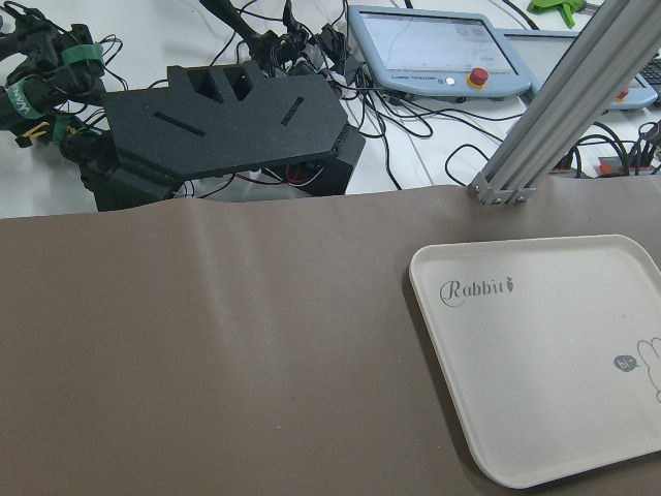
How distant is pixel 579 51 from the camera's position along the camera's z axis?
0.391m

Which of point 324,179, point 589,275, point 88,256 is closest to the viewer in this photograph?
point 88,256

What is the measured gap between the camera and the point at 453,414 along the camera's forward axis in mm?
393

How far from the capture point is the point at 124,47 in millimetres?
698

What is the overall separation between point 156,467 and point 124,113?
1.042ft

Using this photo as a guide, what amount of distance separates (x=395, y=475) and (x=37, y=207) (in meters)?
0.453

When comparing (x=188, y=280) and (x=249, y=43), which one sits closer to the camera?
(x=188, y=280)

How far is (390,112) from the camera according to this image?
764 millimetres

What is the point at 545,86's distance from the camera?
42.9 centimetres

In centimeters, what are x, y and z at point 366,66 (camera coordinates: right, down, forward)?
(5.8, -30.5, 79.5)

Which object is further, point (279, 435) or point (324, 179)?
point (324, 179)

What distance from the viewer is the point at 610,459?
1.311 feet

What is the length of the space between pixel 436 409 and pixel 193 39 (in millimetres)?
651

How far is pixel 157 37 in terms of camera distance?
72.7 centimetres

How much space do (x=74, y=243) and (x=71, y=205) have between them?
0.163m

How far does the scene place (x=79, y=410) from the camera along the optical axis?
1.073 feet

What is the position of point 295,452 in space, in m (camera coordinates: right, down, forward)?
(-0.025, 0.146, 0.348)

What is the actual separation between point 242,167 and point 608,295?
0.404m

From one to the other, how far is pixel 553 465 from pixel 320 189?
38.6 centimetres

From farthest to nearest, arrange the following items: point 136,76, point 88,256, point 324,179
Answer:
point 136,76 > point 324,179 > point 88,256

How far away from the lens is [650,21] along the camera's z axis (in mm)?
356

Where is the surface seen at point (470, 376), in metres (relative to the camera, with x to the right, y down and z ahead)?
(0.121, 0.109, 0.416)

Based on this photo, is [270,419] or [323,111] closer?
[270,419]
